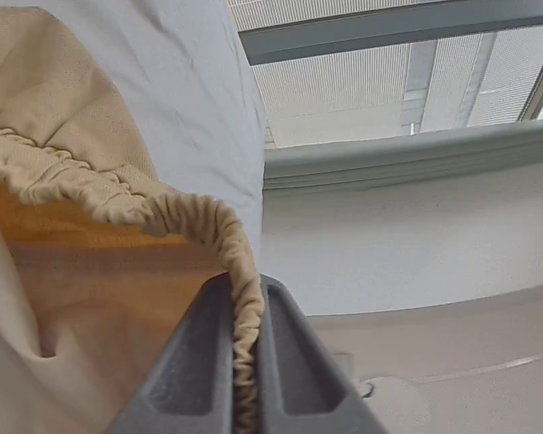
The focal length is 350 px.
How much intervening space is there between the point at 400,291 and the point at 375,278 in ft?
0.539

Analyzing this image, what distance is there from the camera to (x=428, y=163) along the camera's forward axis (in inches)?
78.09

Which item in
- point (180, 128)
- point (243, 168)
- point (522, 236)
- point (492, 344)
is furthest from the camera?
point (492, 344)

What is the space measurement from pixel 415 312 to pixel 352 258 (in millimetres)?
511

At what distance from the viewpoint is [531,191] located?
203.3cm

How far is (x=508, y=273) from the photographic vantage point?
192.7 cm

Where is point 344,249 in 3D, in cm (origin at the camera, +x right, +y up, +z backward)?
(43.4, -20.2, -215.9)

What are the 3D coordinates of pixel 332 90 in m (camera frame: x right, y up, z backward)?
(0.302, 0.587, -1.590)

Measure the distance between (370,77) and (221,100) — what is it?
34.78 inches

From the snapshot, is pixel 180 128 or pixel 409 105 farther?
pixel 409 105

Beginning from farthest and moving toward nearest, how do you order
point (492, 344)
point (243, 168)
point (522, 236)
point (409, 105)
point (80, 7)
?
point (492, 344), point (522, 236), point (409, 105), point (243, 168), point (80, 7)

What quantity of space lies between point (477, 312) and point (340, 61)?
209.9 centimetres

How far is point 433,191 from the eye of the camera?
2.162m

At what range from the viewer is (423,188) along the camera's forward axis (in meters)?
2.181

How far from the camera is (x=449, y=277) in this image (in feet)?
6.553

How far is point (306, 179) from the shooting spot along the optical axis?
210.1cm

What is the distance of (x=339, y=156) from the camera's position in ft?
6.251

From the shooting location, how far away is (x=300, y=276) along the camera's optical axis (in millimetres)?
2155

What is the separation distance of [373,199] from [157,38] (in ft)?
6.141

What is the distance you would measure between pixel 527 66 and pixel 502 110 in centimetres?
32.9

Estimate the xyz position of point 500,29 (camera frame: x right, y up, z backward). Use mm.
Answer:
(1004, 708, -1203)

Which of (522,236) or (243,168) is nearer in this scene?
(243,168)

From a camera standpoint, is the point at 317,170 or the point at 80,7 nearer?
the point at 80,7
